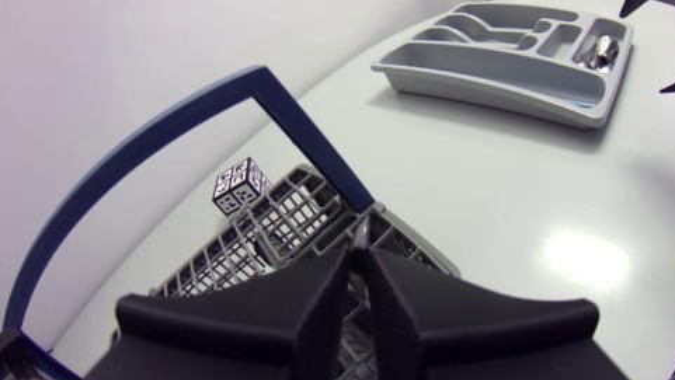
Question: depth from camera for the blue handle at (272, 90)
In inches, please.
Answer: 4.2 in

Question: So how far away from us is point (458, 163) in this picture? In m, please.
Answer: 0.321 m

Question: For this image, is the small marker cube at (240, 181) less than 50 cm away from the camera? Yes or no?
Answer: yes

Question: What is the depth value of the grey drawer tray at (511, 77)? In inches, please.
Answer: 14.3 in

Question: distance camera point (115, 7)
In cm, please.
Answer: 41.2 cm

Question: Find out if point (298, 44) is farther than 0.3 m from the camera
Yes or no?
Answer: yes

